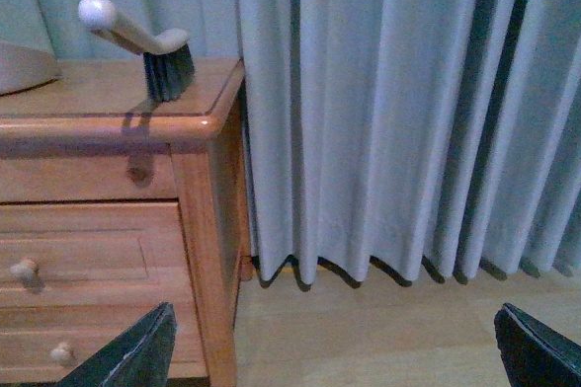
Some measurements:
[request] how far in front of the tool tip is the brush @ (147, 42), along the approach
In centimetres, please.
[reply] About 35.9 centimetres.
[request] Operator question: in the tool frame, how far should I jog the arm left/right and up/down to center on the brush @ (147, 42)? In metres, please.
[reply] Go 0.163 metres to the left and 0.036 metres up.
